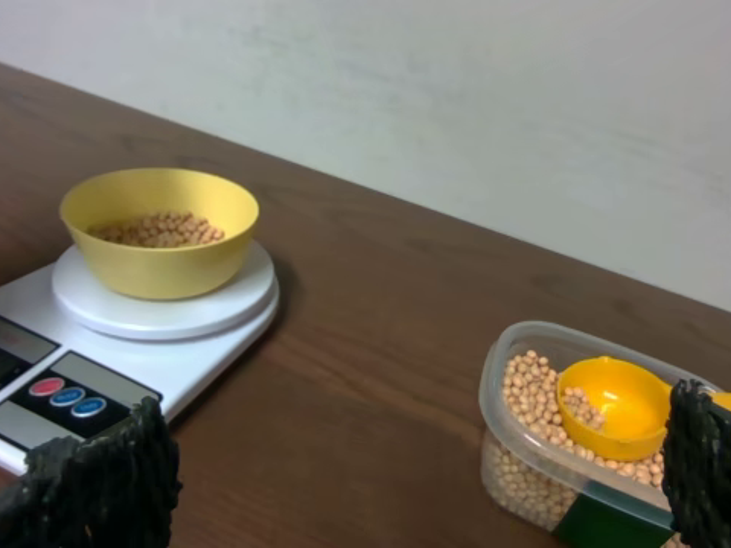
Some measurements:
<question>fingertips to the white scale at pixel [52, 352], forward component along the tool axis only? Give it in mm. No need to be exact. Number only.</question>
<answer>163</answer>
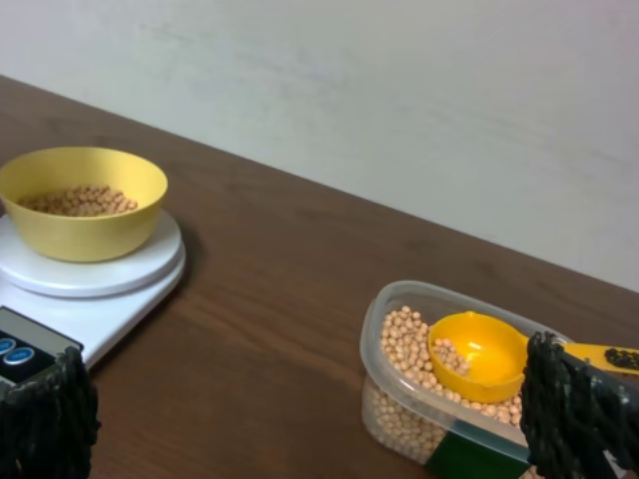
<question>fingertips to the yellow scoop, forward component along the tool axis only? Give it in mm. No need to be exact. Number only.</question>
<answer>180</answer>
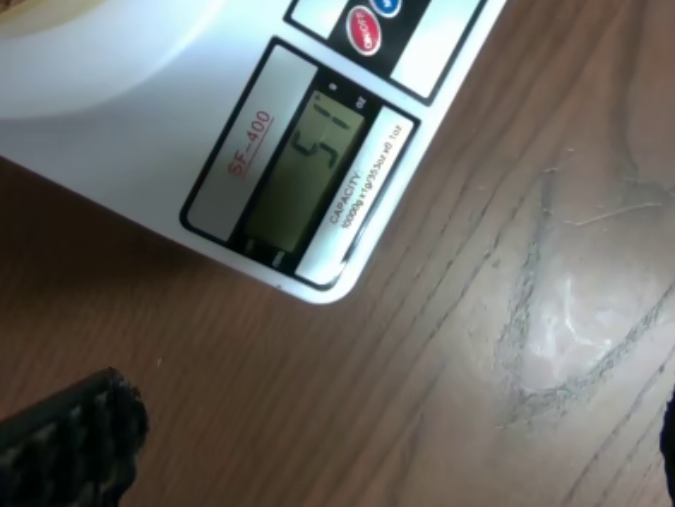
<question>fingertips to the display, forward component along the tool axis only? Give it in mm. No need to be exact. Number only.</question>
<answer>107</answer>
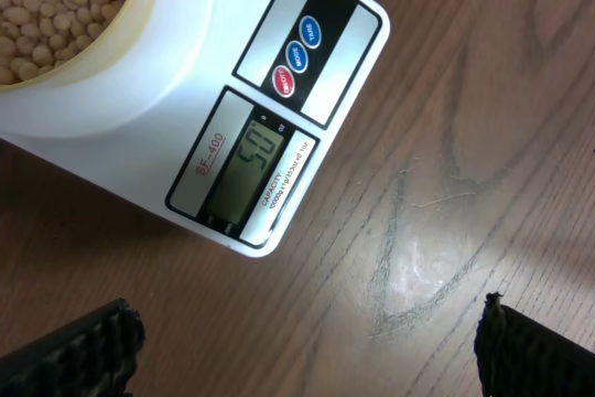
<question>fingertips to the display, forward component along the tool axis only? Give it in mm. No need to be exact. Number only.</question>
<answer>107</answer>
